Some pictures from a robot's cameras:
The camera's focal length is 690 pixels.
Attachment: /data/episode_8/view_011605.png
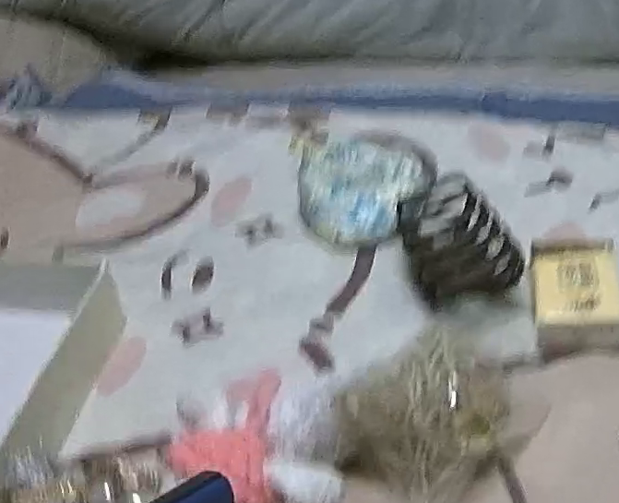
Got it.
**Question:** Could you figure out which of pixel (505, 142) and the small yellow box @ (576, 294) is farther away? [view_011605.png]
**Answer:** Pixel (505, 142).

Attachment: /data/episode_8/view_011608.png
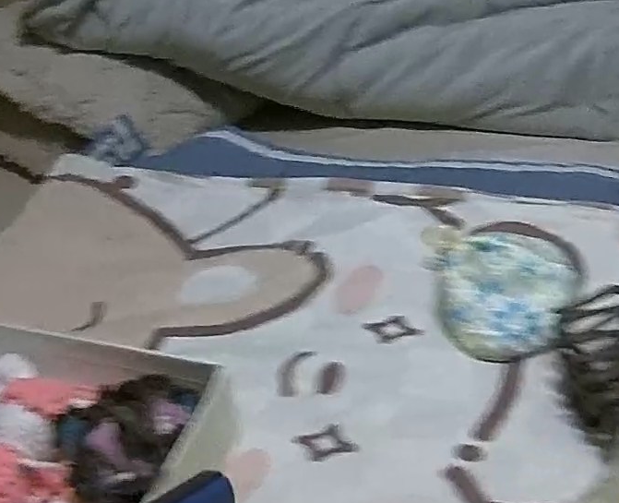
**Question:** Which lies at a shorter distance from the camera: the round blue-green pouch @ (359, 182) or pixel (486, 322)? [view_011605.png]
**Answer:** Pixel (486, 322).

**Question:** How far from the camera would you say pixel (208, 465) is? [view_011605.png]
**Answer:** About 27.5 cm.

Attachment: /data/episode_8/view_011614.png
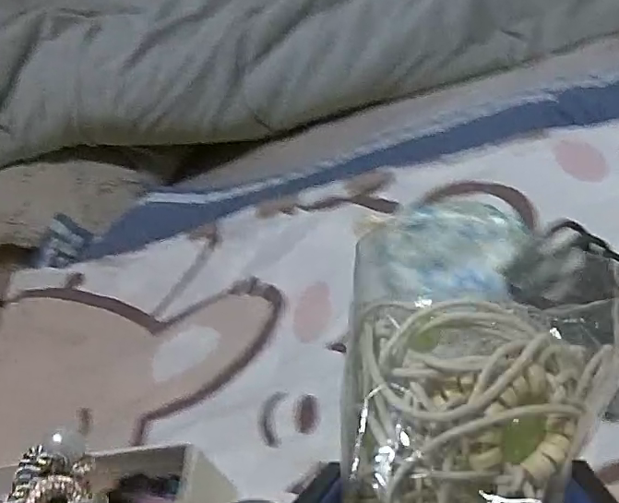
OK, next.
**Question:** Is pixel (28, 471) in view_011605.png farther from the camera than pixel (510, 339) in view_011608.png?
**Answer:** No.

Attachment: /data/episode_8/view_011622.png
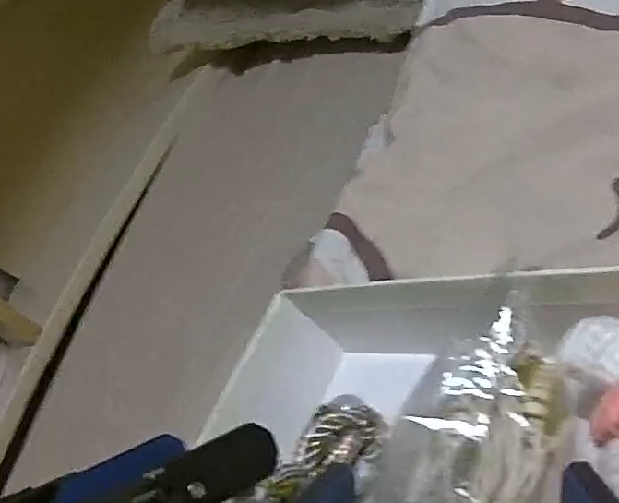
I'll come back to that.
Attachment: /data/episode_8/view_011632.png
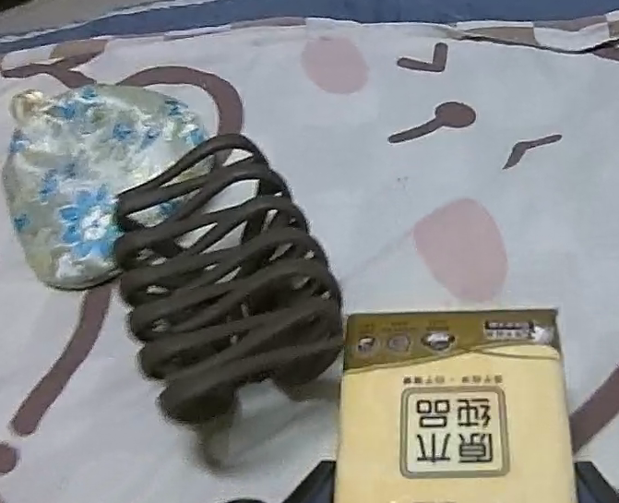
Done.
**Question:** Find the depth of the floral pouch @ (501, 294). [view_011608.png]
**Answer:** About 40.9 cm.

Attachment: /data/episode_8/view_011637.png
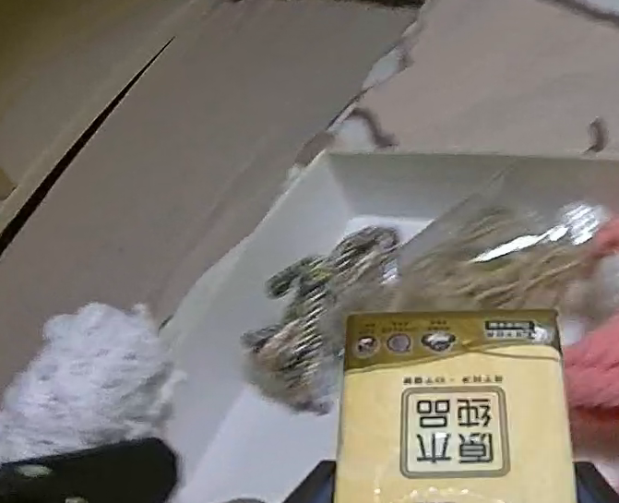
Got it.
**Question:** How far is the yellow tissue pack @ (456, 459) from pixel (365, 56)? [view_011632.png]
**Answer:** About 23.4 cm.

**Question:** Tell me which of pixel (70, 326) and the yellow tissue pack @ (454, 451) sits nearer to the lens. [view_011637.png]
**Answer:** The yellow tissue pack @ (454, 451).

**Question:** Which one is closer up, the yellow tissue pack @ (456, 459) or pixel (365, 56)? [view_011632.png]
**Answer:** The yellow tissue pack @ (456, 459).

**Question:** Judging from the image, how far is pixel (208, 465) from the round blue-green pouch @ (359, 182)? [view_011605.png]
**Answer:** About 25.4 cm.

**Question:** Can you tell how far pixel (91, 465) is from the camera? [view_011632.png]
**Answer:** About 20.1 cm.

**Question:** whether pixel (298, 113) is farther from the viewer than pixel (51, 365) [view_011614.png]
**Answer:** Yes.

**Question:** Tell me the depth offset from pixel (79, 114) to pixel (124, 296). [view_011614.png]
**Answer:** About -12.0 cm.

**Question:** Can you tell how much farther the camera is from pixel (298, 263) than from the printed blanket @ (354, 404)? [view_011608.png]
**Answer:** About 12.3 cm.

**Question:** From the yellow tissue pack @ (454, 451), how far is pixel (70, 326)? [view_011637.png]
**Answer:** About 11.4 cm.

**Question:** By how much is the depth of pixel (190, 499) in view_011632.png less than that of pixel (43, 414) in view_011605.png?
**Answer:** 16.7 cm.

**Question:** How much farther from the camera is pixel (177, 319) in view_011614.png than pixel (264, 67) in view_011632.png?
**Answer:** 21.6 cm.

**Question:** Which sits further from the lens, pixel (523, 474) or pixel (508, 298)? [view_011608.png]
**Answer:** Pixel (508, 298).

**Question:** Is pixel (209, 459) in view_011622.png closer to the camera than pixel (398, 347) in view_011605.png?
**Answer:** Yes.

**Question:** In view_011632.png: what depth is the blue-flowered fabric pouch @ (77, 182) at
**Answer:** About 26.2 cm.

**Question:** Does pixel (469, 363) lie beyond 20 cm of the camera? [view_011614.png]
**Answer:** No.

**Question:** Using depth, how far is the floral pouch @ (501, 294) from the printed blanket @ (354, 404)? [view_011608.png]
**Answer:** About 11.2 cm.

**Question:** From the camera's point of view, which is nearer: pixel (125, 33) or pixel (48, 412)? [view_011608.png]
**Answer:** Pixel (48, 412).

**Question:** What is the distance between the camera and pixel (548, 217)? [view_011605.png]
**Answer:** About 45.5 cm.

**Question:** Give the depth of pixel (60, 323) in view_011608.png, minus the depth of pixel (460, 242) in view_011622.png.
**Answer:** 20.0 cm.

